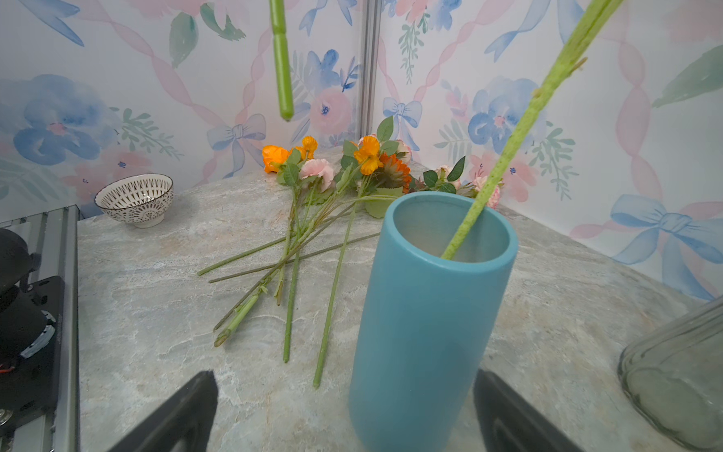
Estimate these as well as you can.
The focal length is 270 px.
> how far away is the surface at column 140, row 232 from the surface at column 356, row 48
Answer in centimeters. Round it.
Roughly 66 cm.
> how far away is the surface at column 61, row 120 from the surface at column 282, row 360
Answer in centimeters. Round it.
Roughly 54 cm.
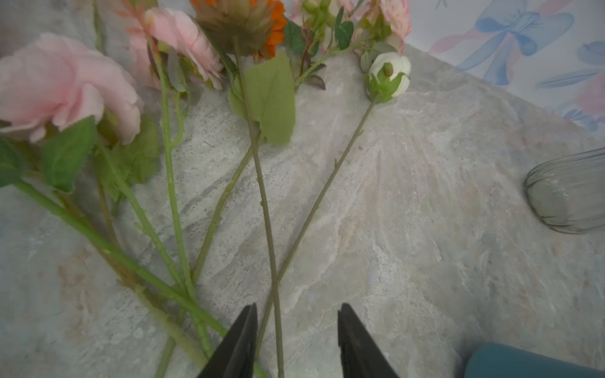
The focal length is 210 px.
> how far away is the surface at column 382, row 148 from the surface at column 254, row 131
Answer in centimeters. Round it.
Roughly 16 cm.
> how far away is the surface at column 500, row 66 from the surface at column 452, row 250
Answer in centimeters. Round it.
Roughly 39 cm.
